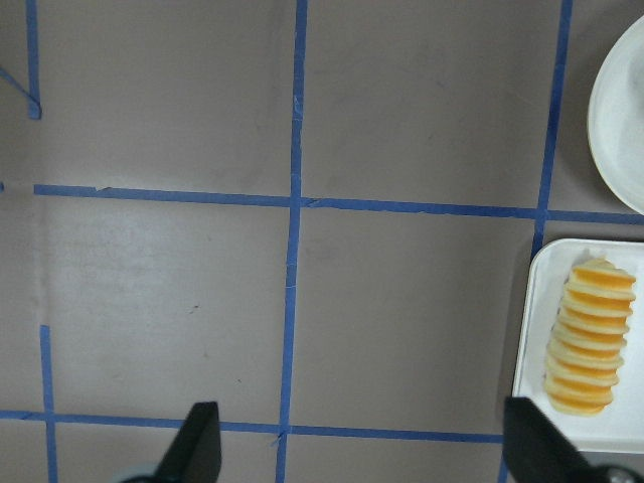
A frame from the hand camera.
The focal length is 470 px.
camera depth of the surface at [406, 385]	48 centimetres.
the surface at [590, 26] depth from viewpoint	42 centimetres.
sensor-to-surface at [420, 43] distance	42 centimetres.
